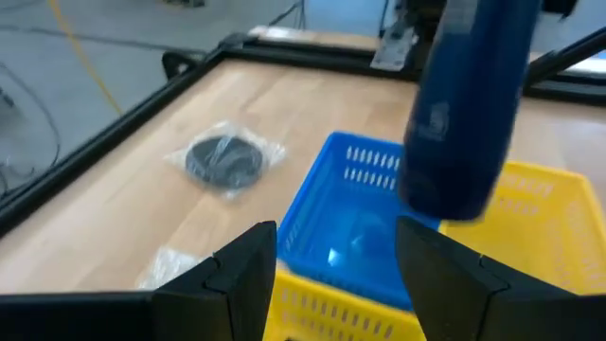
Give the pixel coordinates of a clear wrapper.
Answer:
(225,157)

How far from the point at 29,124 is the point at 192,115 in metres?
2.209

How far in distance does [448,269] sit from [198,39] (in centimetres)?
329.1

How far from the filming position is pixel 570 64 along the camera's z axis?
40.5 centimetres

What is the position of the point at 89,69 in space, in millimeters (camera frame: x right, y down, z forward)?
(-1761, -846, 2475)

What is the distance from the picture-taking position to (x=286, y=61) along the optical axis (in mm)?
544

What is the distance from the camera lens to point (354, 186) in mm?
330

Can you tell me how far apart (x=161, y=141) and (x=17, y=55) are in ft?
11.566

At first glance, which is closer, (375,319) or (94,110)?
(375,319)

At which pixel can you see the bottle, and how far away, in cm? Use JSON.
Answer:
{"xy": [464, 104], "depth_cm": 8.7}

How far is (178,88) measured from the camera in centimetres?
48.6

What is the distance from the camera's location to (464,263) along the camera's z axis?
7.1 centimetres

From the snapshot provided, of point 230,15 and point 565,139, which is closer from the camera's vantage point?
point 565,139

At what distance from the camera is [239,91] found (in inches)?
19.31

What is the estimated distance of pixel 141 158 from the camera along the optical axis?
0.378 m

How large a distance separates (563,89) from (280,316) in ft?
1.611

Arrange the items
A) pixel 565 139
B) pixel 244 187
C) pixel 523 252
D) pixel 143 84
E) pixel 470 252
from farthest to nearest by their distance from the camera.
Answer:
1. pixel 143 84
2. pixel 565 139
3. pixel 244 187
4. pixel 523 252
5. pixel 470 252

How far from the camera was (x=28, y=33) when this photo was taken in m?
3.132

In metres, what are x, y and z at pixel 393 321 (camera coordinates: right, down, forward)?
(0.052, 0.087, 0.180)
